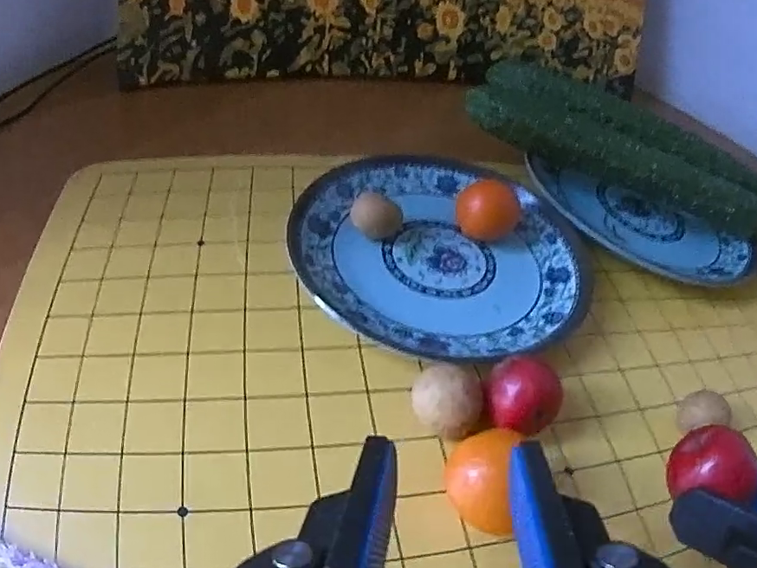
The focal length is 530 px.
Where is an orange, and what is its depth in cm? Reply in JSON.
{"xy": [488, 208], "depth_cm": 25.5}
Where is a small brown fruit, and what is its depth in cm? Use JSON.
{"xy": [376, 215], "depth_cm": 24.4}
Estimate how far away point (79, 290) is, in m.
0.199
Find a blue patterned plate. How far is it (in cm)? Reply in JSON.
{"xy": [332, 280], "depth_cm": 22.8}
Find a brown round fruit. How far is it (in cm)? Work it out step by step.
Pixel: (446, 400)
Opposite edges: (447, 364), (447, 441)
Size in the image = 441 − 364 = 77 px
Real size ≈ 2.7 cm
Depth = focal length × real size / size in the image = 530 × 2.7 / 77 = 18.6 cm
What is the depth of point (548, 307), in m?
0.248
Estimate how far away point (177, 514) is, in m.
0.151
